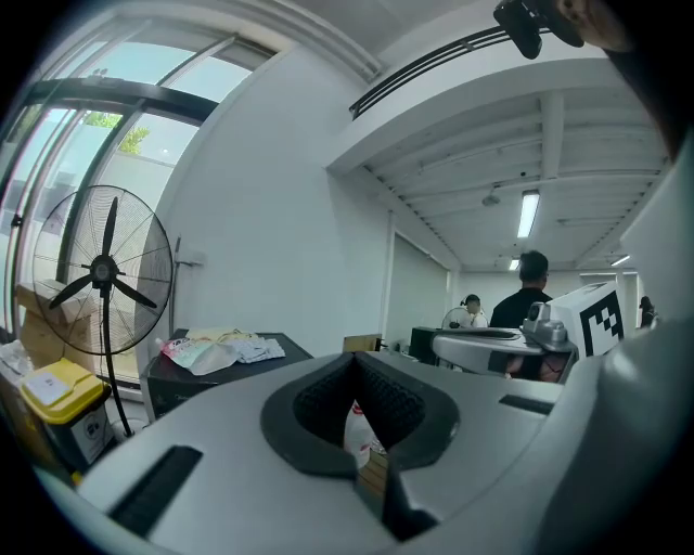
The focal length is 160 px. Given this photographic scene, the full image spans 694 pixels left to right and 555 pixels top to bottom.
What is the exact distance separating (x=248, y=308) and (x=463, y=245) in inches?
175.57

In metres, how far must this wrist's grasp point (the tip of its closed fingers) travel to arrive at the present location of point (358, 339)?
1.77

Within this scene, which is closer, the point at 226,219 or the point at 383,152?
the point at 226,219

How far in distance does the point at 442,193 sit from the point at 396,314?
199.2cm

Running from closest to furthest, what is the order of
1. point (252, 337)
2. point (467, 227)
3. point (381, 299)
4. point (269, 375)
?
point (269, 375) → point (252, 337) → point (381, 299) → point (467, 227)

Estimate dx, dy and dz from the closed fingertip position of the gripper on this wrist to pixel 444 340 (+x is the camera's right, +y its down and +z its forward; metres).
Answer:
(0.075, 0.005, 0.016)

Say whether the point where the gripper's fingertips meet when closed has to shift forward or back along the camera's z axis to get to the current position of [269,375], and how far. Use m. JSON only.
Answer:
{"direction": "back", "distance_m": 0.036}

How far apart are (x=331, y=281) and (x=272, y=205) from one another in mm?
832

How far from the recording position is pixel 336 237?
5.170 feet

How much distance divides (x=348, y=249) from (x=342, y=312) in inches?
25.69

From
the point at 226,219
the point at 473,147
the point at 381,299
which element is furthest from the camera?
the point at 381,299

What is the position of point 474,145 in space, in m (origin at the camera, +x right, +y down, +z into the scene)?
(1.221, -1.262, 1.112)

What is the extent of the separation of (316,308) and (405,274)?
1913mm

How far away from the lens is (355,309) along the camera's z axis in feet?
5.78

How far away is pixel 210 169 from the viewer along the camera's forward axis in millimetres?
805

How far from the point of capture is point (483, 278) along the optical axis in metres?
4.24

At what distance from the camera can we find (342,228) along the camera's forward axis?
162.3 cm

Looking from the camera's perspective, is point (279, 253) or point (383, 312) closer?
point (279, 253)

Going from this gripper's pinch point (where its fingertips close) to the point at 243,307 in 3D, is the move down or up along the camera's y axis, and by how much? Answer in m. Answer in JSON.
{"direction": "down", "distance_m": 0.174}

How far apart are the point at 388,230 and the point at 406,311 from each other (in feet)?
5.06

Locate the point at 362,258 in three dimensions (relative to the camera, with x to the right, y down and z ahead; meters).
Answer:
(0.154, -0.185, 1.843)

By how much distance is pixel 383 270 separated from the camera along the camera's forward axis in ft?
6.99

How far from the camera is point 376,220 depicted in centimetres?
203.6

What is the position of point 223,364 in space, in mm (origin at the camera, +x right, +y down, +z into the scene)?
(-403, 291, 413)

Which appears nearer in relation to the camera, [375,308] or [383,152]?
[383,152]

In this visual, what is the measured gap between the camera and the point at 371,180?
180.6 centimetres

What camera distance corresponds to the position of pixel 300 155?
4.142 ft
